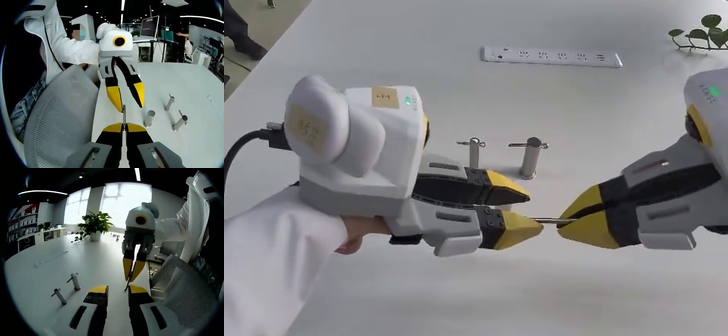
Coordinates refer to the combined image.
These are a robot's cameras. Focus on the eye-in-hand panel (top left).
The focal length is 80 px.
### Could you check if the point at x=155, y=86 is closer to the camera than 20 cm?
no

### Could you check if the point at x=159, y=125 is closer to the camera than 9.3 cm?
no

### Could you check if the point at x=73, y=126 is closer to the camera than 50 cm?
yes

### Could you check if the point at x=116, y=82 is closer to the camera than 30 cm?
yes

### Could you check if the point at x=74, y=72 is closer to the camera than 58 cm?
yes

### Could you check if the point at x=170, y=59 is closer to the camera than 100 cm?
no

